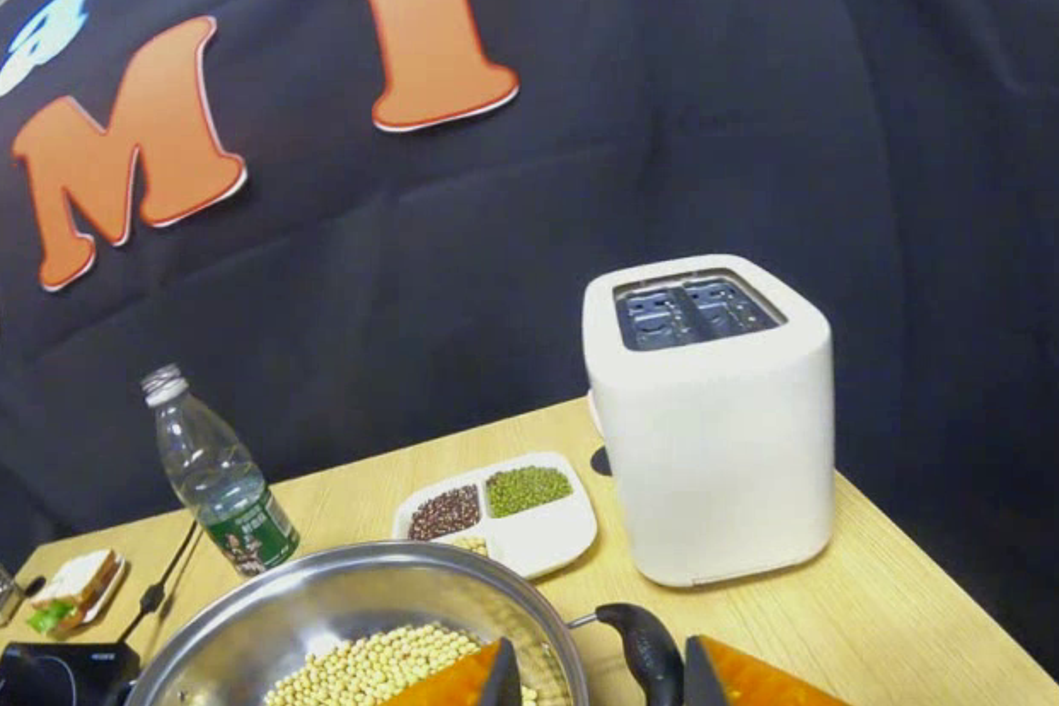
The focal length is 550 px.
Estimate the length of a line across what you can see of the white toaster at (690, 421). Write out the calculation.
Real span ≈ 11.4 cm
Endpoints: (598, 432), (834, 406)
Span in pixels = √((834 - 598)² + (432 - 406)²) = 237 px
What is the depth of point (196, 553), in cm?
44.5
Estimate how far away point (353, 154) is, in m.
0.473
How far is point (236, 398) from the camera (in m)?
0.550
